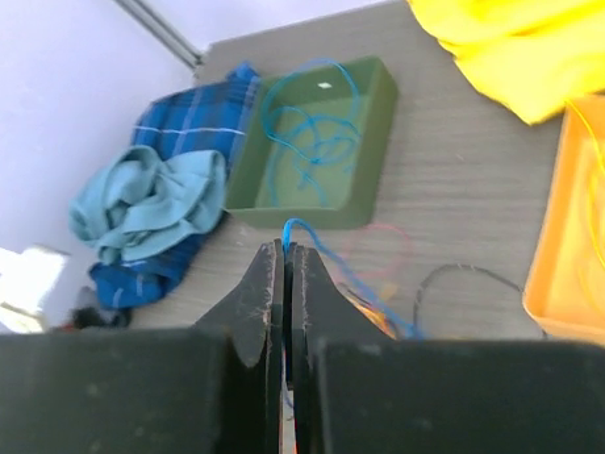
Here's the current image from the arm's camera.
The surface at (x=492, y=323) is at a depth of 47cm.
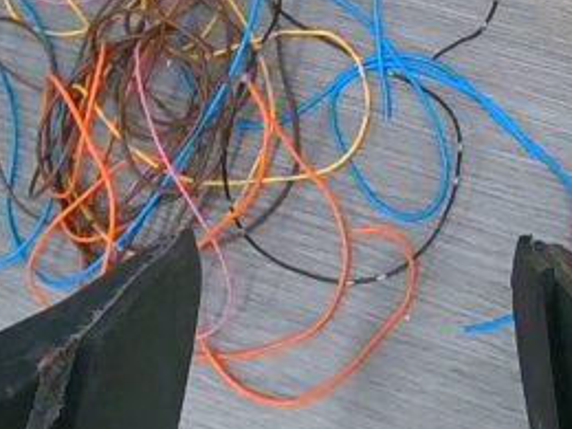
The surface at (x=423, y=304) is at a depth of 32cm.
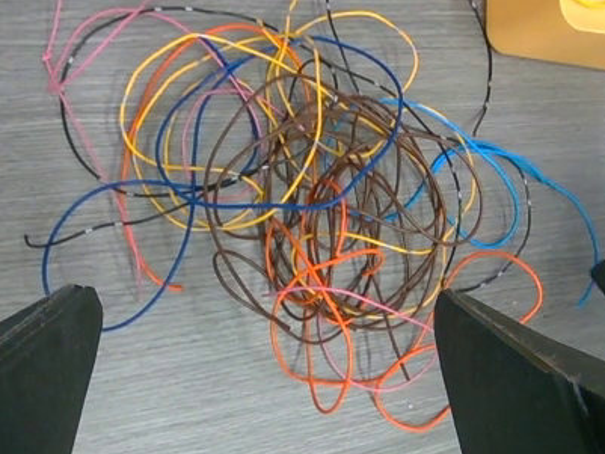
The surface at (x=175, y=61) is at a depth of 28cm.
